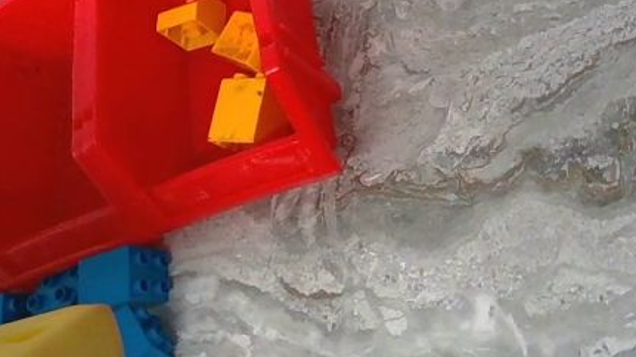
Query: Give your best guess for how wide the yellow brick at (194, 25) is.
A: 34 centimeters
B: 17 centimeters
C: 4 centimeters
D: 9 centimeters
Result: C: 4 centimeters
